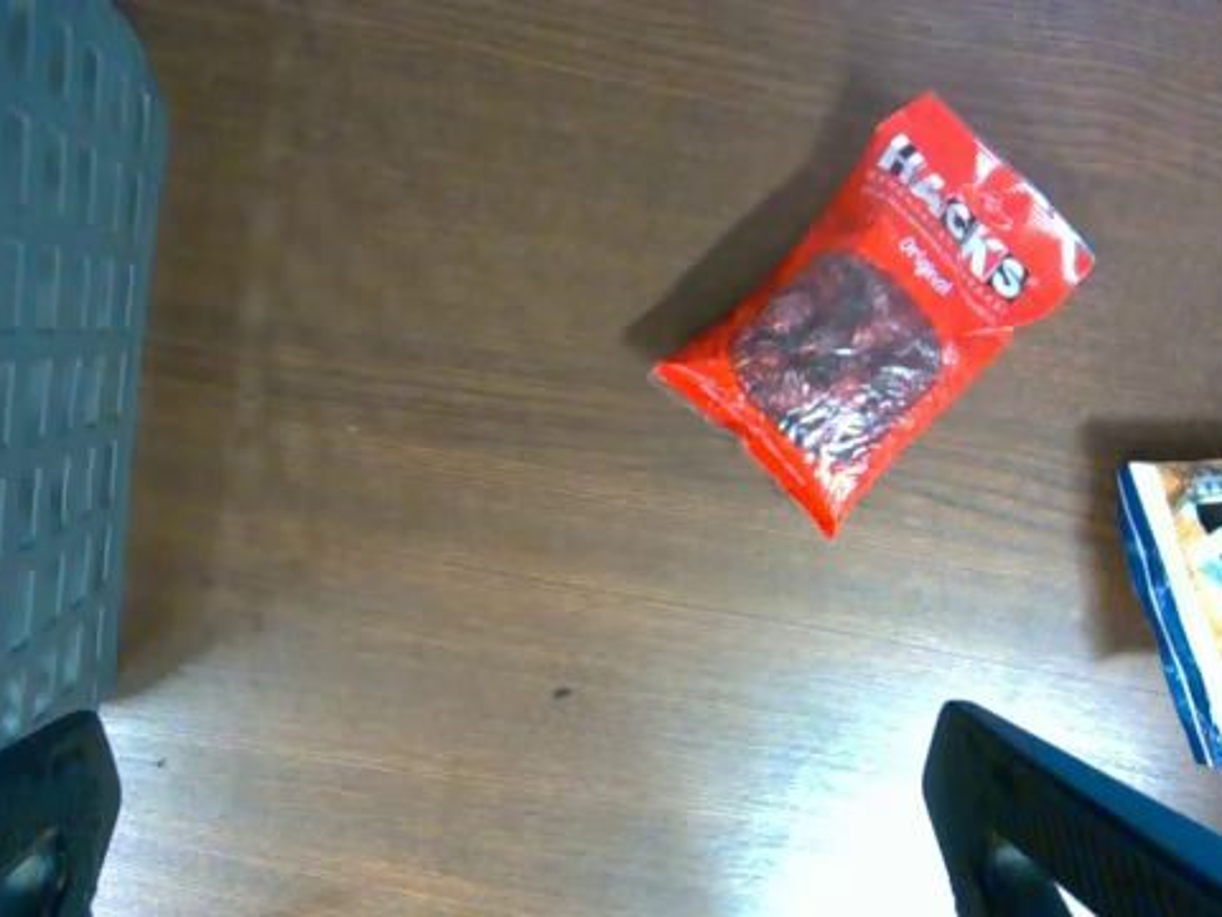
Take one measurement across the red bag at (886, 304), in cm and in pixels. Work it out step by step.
True span ≈ 16.1 cm
Endpoints: (749, 450), (1012, 170)
Span in pixels = √((1012 - 749)² + (450 - 170)²) = 384 px
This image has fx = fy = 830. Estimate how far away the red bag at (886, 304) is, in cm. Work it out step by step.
Distance from the camera = focal length × true span / span in pixels = 830 × 16.1 / 384 = 34.8 cm
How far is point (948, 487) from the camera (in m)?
0.39
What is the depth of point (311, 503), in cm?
39.7
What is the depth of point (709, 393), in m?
0.36
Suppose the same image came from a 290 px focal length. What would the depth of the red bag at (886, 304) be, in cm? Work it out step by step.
Distance from the camera = focal length × true span / span in pixels = 290 × 16.1 / 384 = 12.2 cm
